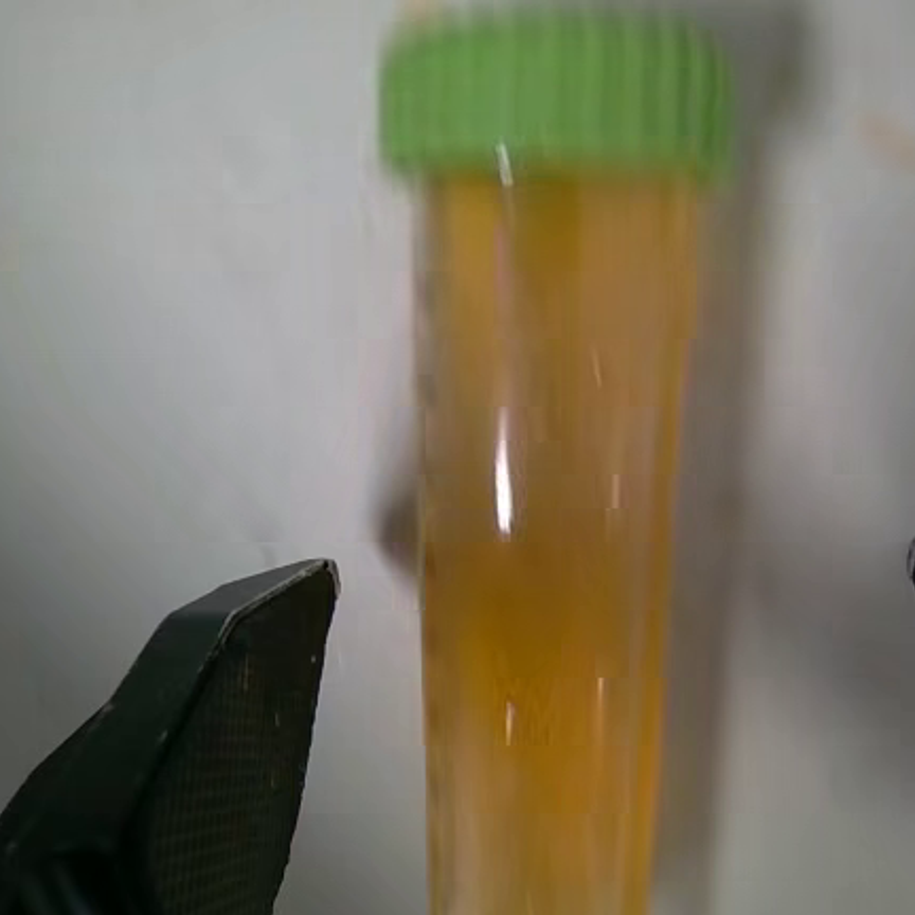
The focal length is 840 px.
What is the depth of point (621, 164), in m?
0.07
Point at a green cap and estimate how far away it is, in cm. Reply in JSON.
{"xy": [553, 90], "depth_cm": 7.1}
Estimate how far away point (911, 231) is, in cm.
9.3
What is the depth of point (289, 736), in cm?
8.6
